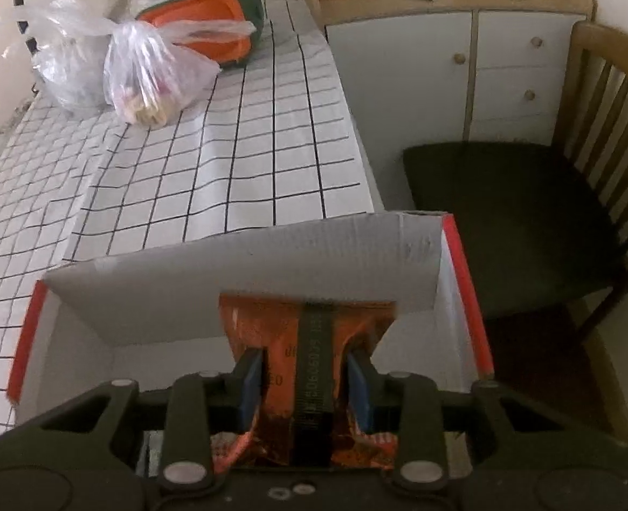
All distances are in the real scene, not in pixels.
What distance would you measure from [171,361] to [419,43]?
0.68 metres

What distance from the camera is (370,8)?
629 mm

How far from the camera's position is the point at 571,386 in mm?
847

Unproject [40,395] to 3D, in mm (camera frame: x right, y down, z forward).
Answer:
(-182, 92, 210)

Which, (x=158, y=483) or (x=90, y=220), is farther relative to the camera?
(x=90, y=220)

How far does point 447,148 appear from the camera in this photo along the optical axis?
0.85 meters

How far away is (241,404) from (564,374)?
1064mm

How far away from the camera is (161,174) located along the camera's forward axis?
0.46 m

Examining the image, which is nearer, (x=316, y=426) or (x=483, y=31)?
(x=316, y=426)

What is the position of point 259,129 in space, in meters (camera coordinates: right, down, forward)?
(-0.066, -0.155, 0.473)

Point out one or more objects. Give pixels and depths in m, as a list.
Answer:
- white cabinet (465, 69): 0.710 m

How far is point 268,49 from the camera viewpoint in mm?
620

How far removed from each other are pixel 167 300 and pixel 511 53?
79.2 centimetres

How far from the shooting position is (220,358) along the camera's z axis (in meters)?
0.30

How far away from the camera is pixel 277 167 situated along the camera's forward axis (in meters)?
0.42

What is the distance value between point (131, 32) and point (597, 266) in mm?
863

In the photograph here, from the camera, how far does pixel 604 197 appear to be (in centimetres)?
70.3

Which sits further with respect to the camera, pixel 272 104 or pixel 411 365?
pixel 272 104
